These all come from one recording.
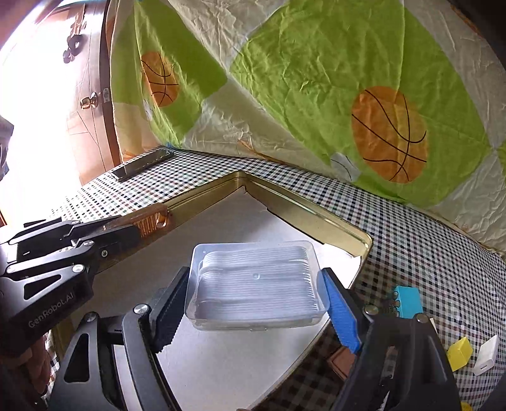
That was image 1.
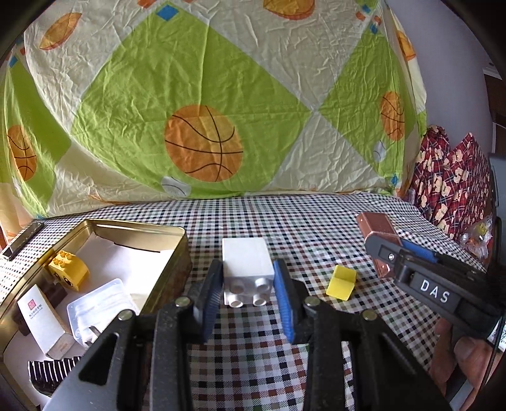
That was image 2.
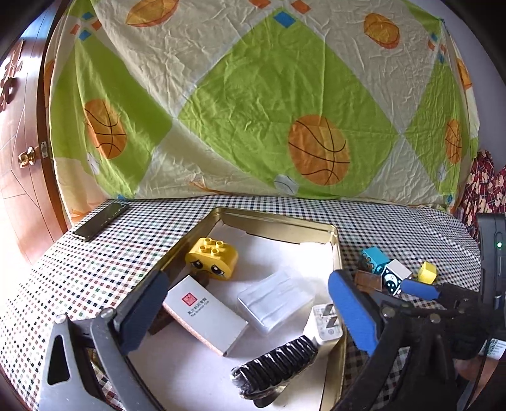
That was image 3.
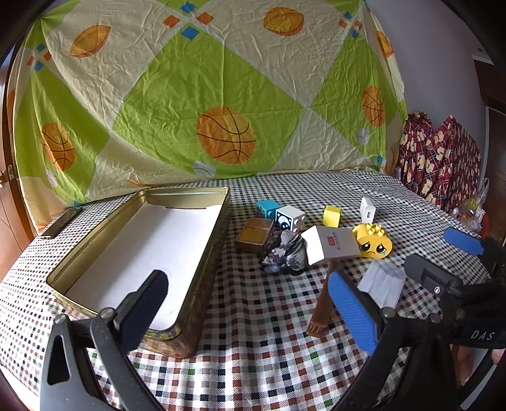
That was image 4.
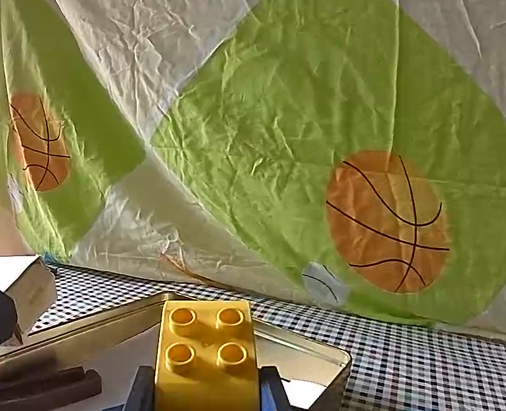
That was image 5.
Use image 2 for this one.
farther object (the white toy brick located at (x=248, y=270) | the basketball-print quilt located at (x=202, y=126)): basketball-print quilt
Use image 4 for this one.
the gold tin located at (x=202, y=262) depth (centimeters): 17.9
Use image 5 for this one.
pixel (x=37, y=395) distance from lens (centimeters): 21.2
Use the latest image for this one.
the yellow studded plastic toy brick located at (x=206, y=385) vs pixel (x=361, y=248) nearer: yellow studded plastic toy brick located at (x=206, y=385)
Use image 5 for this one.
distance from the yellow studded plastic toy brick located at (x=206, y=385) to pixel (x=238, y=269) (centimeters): 40.9
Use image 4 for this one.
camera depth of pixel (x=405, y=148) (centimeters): 61.1
